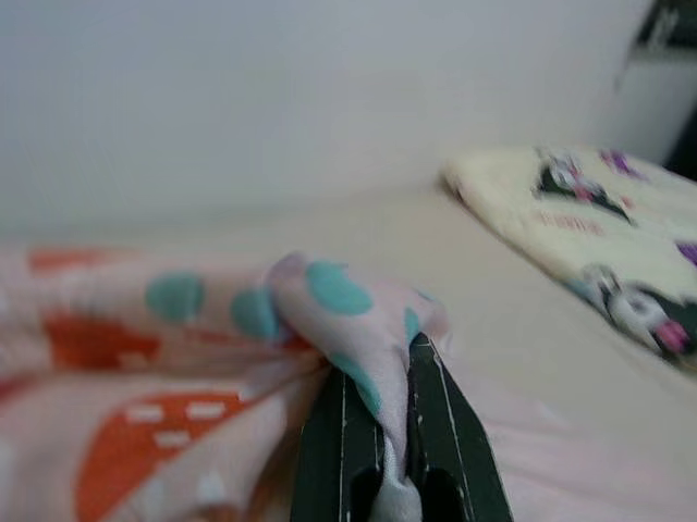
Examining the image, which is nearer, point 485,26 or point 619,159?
point 485,26

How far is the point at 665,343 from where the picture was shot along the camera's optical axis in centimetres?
65.4

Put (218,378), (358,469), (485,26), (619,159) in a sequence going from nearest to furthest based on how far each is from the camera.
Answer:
1. (358,469)
2. (218,378)
3. (485,26)
4. (619,159)

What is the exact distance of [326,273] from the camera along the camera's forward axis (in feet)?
0.279

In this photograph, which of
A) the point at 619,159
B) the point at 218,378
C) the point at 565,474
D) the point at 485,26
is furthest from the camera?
the point at 619,159

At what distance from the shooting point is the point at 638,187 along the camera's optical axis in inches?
43.28

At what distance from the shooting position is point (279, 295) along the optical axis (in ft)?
0.278

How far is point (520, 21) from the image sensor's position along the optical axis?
34.05 inches

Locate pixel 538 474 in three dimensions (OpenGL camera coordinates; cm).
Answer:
(18.0, -21.2, -43.4)

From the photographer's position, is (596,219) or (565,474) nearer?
(565,474)

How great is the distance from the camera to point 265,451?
8.4 centimetres

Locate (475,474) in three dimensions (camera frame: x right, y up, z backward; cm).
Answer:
(1.8, -3.2, -6.6)

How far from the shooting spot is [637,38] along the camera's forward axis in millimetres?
1101

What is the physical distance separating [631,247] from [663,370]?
0.300 metres

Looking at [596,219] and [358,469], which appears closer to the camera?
[358,469]

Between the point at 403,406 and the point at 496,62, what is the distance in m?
0.949

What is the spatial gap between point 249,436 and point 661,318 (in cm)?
77.2

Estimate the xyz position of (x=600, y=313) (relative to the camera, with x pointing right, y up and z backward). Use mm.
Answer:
(405, -91, -731)

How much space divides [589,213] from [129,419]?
3.338 feet

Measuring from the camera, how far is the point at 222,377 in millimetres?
100

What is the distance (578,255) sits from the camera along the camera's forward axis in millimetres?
802

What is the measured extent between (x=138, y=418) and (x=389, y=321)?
6.5 centimetres

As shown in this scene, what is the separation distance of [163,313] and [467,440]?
0.233ft
